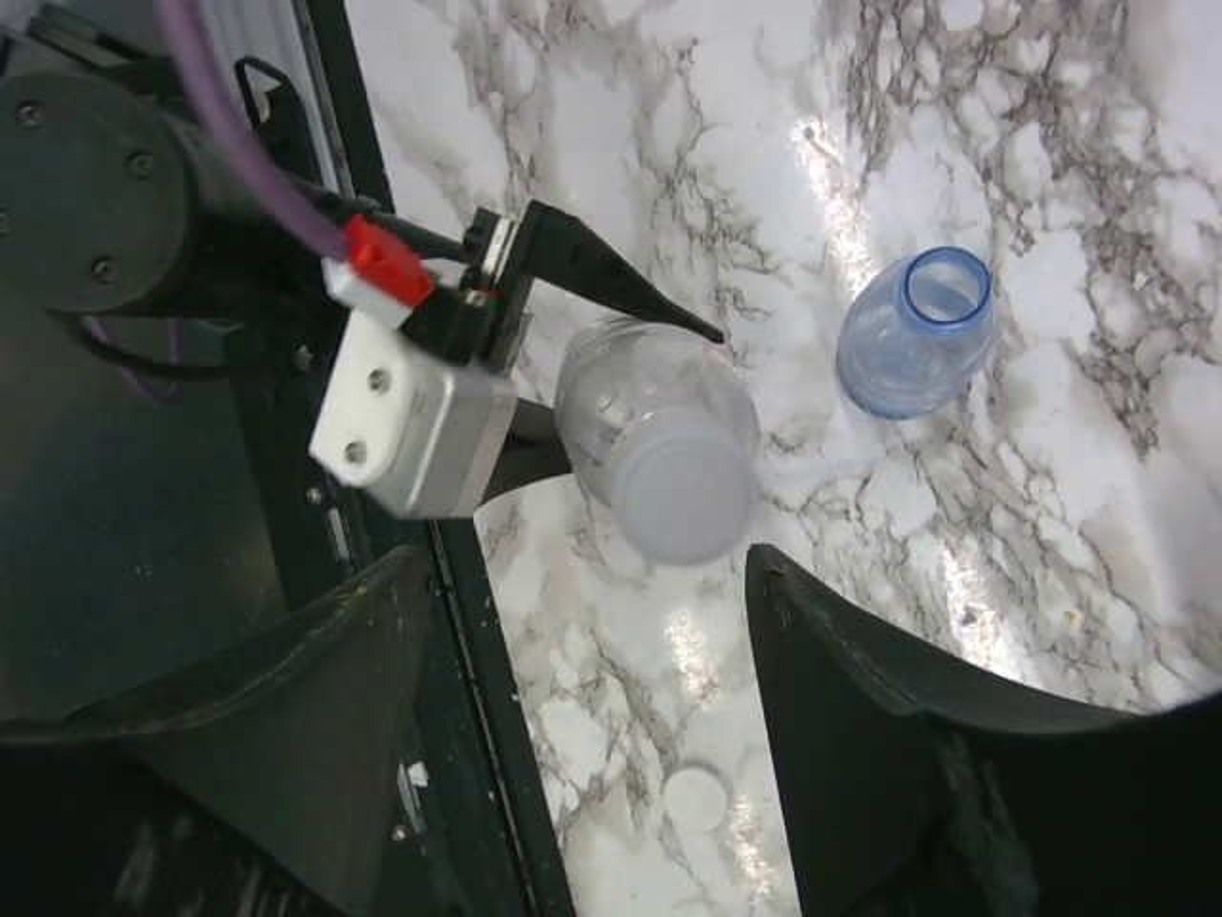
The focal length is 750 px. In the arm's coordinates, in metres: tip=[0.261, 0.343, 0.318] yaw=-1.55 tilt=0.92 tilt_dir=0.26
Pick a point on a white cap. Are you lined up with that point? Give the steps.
White cap: at (684, 488)
Spot straight below the gripper: (756, 501)
Gap right in the image ≈ 0.017 m (as if seen from straight overhead; perspective puts the point's pixel left of the landing spot)
Gap up in the image ≈ 0.014 m
Image right, in the arm's axes = (cos(yaw), sin(yaw)) = (cos(-1.55), sin(-1.55)) = (0.021, -1.000)
Image up, in the arm's axes = (-sin(yaw), cos(yaw)) = (1.000, 0.021)
Move = gap right × image right + gap up × image up = 0.017 × (0.021, -1.000) + 0.014 × (1.000, 0.021) = (0.014, -0.017) m
Goal = tip + move = (0.261, 0.343) + (0.014, -0.017) = (0.275, 0.326) m
Length of the move = √(0.014² + (-0.017)²) = 0.022 m
Lined up (within 0.02 m)? 0.022 ≥ 0.02, so no
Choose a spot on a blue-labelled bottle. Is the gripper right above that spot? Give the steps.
Blue-labelled bottle: at (913, 344)
Spot straight below the gripper: (756, 501)
Gap right in the image ≈ 0.075 m
Gap up in the image ≈ 0.064 m
Image right, in the arm's axes = (cos(yaw), sin(yaw)) = (cos(-1.55), sin(-1.55)) = (0.021, -1.000)
Image up, in the arm's axes = (-sin(yaw), cos(yaw)) = (1.000, 0.021)
Move = gap right × image right + gap up × image up = 0.075 × (0.021, -1.000) + 0.064 × (1.000, 0.021) = (0.066, -0.074) m
Goal = tip + move = (0.261, 0.343) + (0.066, -0.074) = (0.327, 0.269) m
Length of the move = √(0.066² + (-0.074)²) = 0.099 m
Lined up (within 0.02 m)? 0.099 ≥ 0.02, so no
